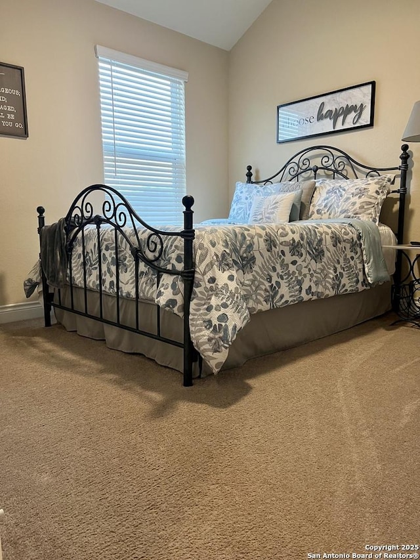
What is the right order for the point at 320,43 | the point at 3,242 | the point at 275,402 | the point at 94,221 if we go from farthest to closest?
the point at 320,43, the point at 3,242, the point at 94,221, the point at 275,402

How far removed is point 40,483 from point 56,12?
3198 millimetres

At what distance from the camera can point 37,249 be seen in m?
3.09

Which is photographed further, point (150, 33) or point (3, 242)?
point (150, 33)

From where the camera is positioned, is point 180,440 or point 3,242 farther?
point 3,242

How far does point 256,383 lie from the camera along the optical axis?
185 centimetres

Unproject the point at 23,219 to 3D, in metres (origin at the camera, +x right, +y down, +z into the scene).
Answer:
(-1.37, -0.44, 2.98)

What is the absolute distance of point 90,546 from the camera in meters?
0.94

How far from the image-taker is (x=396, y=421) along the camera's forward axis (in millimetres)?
1515

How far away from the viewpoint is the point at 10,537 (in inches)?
38.3

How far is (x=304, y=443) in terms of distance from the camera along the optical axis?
1372 mm

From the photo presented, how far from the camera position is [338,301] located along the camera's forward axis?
2.62m

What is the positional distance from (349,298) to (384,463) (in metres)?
1.57

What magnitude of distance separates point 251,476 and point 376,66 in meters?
3.16

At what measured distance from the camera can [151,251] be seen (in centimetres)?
198

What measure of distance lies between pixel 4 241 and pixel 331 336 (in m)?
2.35

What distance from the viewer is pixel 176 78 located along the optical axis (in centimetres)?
377

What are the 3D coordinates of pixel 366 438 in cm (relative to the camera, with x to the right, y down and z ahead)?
(54, 54, 140)

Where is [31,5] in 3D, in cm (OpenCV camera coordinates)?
(-125, -193, 287)

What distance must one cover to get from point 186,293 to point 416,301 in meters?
2.14

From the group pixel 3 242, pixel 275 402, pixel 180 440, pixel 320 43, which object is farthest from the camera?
pixel 320 43

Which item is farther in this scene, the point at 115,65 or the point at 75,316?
the point at 115,65

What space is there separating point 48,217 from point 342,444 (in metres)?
2.62
